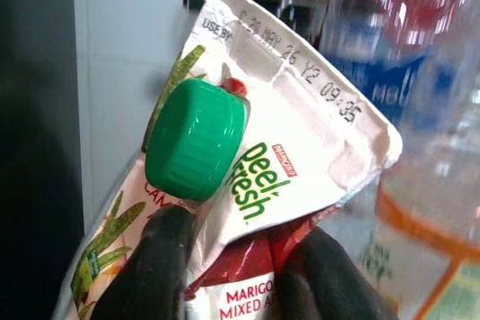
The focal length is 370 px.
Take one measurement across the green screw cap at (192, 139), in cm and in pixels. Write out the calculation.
Actual span ≈ 3.0 cm
Edges: (169, 193), (217, 86)
Span in the image = √((217 − 169)² + (193 − 86)²) = 117 px
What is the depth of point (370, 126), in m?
0.079
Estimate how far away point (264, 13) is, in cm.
10.2
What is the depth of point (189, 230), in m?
0.081
